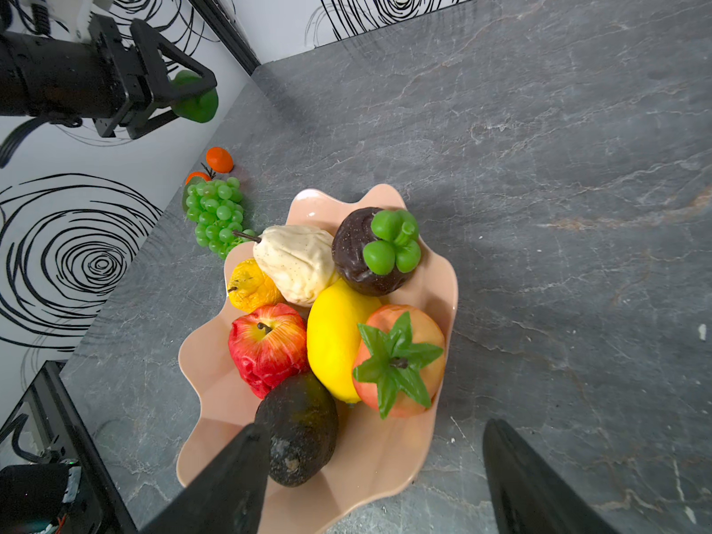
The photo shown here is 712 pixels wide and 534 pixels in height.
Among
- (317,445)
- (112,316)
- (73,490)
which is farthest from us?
(112,316)

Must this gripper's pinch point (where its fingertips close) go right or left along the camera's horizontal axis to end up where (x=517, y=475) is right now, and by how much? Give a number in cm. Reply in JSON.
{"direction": "right", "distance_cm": 3.4}

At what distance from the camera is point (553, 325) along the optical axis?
0.654ft

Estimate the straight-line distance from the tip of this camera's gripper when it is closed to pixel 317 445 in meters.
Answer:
0.104

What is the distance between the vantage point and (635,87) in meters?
0.237

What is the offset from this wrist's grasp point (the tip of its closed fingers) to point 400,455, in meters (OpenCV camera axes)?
(0.020, 0.047, 0.069)

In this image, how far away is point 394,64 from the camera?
1.431ft

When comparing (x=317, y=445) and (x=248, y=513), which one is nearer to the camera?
(x=248, y=513)

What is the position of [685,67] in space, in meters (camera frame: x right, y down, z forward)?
(0.266, -0.150, 0.223)

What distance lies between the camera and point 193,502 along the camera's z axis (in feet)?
0.214

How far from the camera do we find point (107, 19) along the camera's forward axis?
26.8 centimetres

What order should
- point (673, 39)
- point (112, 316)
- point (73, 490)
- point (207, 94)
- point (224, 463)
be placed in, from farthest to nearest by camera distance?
point (112, 316) → point (73, 490) → point (207, 94) → point (673, 39) → point (224, 463)

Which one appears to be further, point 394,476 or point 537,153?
point 537,153

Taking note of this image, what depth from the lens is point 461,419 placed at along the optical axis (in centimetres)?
20.6

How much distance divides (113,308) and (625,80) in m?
0.761

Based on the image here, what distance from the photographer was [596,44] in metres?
0.274

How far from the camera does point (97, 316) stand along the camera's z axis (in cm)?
57.7

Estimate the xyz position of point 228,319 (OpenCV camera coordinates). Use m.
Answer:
(-0.126, 0.049, 0.308)

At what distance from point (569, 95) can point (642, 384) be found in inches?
9.45

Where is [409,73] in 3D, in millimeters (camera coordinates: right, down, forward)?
(75, -251, 409)

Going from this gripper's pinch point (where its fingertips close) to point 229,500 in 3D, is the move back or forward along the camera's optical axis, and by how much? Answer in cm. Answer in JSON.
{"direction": "back", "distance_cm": 2.2}

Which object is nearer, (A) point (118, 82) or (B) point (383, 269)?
(B) point (383, 269)

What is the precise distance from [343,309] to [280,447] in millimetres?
87

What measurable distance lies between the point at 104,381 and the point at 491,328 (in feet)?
1.796

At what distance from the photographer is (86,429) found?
1.443ft

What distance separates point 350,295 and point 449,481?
5.27 inches

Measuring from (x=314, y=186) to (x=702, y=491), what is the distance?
0.409 meters
